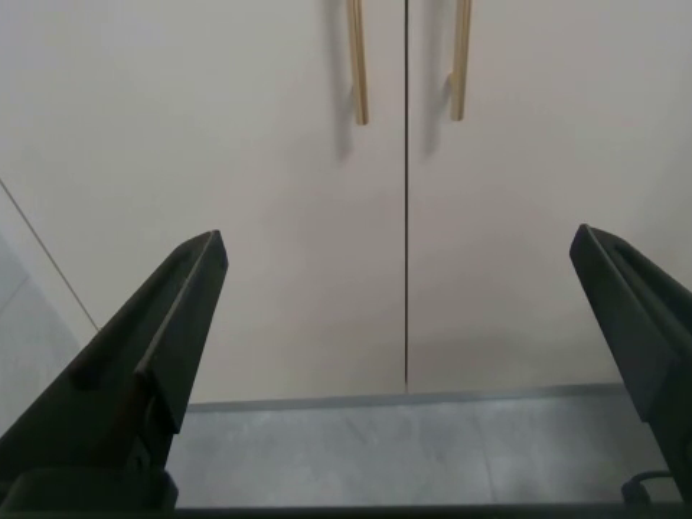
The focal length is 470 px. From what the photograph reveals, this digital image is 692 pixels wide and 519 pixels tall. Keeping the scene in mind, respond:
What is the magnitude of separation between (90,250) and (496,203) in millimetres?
479

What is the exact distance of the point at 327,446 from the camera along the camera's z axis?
2.460 ft

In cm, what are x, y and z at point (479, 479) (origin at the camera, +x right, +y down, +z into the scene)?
(20.1, 33.0, 68.9)

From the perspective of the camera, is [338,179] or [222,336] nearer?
[338,179]

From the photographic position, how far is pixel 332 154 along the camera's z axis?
49.0 cm

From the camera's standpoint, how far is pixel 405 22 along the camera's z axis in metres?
0.406

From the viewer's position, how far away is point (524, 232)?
55.4 cm

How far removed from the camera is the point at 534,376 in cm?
74.6

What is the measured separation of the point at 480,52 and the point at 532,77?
57 millimetres

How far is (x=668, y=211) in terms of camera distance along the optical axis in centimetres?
53.3

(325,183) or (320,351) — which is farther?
(320,351)

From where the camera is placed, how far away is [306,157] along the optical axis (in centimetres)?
49.1

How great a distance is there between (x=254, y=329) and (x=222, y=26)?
1.286 ft

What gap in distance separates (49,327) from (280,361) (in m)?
0.300

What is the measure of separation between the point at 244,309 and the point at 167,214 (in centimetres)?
16.7

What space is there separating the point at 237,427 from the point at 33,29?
0.610m

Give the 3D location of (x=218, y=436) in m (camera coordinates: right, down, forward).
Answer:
(-0.208, 0.290, 0.777)

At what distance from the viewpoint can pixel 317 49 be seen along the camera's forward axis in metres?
0.422

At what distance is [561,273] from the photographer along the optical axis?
0.593 metres

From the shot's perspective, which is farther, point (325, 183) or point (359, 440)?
point (359, 440)

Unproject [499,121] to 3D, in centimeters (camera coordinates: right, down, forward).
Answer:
(15.5, -13.8, 46.4)
